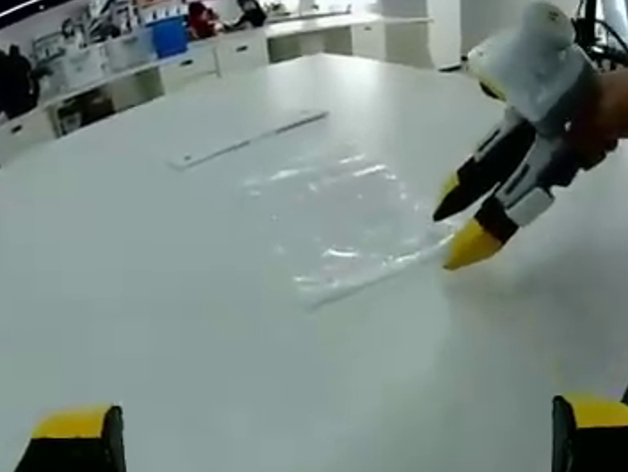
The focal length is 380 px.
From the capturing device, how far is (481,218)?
9.83 inches

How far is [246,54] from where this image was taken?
2.40 m

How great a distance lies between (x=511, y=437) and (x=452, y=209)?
196mm

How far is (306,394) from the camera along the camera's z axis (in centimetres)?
21.7

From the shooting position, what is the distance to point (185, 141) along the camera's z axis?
2.036 ft

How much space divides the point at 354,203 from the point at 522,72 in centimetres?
22.6

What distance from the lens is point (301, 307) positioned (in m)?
0.28

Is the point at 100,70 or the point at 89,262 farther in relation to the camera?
the point at 100,70

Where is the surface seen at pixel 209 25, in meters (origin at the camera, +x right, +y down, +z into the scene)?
(-1.300, -2.527, 3.929)

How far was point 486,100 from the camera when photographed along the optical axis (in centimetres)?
67.1

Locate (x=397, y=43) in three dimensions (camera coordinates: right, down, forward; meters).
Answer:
(0.858, -2.016, 3.515)

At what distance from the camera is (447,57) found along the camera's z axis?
4090 millimetres

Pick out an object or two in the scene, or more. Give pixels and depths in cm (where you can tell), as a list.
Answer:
- clear plastic zip bag [333,205]
- white table [111,285]: 32.1 cm

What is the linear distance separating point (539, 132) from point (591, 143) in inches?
1.55

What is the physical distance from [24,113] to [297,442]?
7.999ft

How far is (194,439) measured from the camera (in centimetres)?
19.6

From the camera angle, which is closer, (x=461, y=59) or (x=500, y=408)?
(x=500, y=408)

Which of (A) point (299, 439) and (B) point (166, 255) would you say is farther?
(B) point (166, 255)
